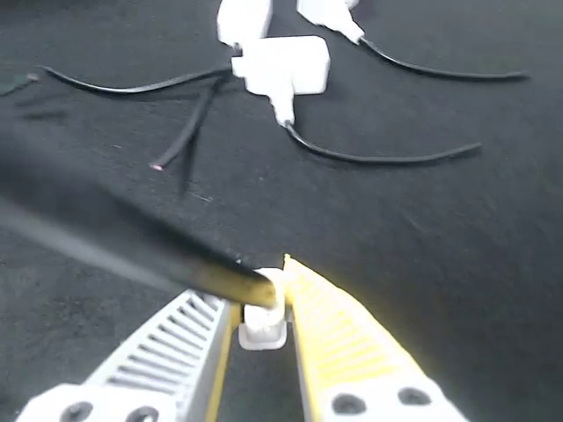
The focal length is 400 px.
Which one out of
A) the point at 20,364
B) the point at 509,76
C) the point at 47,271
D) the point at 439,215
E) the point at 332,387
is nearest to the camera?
the point at 332,387

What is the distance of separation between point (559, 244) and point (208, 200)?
0.622 ft

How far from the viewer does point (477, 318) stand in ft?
0.617

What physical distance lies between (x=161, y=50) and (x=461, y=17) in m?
0.241

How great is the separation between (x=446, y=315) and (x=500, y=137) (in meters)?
0.133

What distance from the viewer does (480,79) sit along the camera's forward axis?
0.287m

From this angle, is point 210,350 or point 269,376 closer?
point 210,350

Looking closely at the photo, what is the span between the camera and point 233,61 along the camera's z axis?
257mm

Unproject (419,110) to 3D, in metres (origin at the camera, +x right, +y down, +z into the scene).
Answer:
(0.098, -0.064, 0.266)

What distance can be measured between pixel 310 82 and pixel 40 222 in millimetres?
233

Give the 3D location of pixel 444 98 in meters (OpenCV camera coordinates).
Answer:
(0.118, -0.074, 0.274)

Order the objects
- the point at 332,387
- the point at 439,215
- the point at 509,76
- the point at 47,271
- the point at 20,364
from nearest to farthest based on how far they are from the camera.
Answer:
the point at 332,387, the point at 20,364, the point at 47,271, the point at 439,215, the point at 509,76

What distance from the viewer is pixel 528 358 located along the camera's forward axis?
0.179 metres

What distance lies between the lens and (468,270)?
0.663 feet

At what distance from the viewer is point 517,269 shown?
20.4 centimetres

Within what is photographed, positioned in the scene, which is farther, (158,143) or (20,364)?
(158,143)

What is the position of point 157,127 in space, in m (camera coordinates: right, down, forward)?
(-0.069, -0.048, 0.241)

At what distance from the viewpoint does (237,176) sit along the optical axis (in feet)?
0.737

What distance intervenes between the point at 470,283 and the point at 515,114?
0.138 m

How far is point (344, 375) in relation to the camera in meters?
0.082

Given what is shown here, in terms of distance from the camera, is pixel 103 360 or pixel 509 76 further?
pixel 509 76

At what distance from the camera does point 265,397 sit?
163 millimetres
